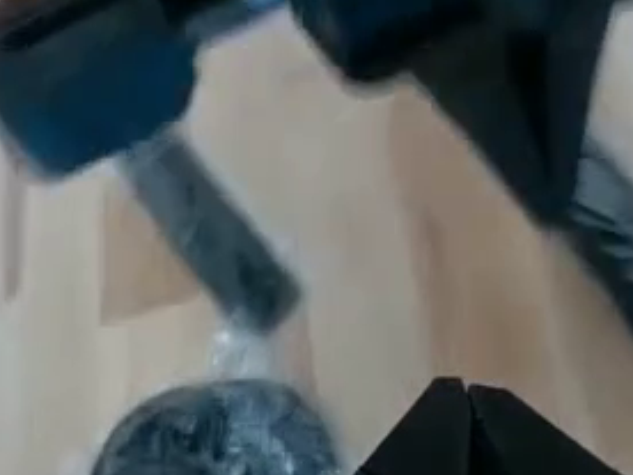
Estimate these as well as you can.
**Tell which is farther away: the spot at pixel [299, 384] or the spot at pixel [191, 143].**
The spot at pixel [191, 143].

**What's the spatial distance between the spot at pixel [374, 200] and the spot at pixel [191, 143]? A rough figure will do. Don't use digits.**
Nine centimetres.

**Which of the spot at pixel [374, 200] or the spot at pixel [5, 322] is the shorter distance from the camera?**
The spot at pixel [374, 200].

**Say which is nearer to the lens: the spot at pixel [86, 209] or the spot at pixel [618, 262].**
The spot at pixel [618, 262].

**Give me the range from the camera to the spot at pixel [150, 69]. A rough figure will do. Don't use digits.**
Twelve centimetres.

